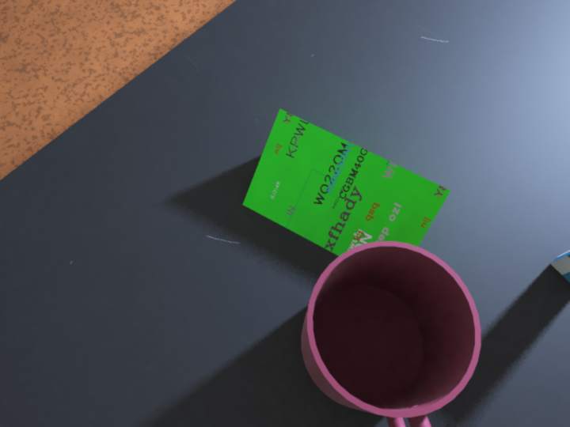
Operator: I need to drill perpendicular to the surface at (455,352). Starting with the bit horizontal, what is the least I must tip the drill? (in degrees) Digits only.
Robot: 0
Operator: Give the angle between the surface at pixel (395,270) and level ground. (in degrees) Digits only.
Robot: 90
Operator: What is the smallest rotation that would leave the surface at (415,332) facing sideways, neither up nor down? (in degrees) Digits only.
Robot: 89
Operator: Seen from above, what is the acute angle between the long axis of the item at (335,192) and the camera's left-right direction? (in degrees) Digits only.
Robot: 30
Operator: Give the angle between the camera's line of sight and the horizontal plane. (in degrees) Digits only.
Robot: 69
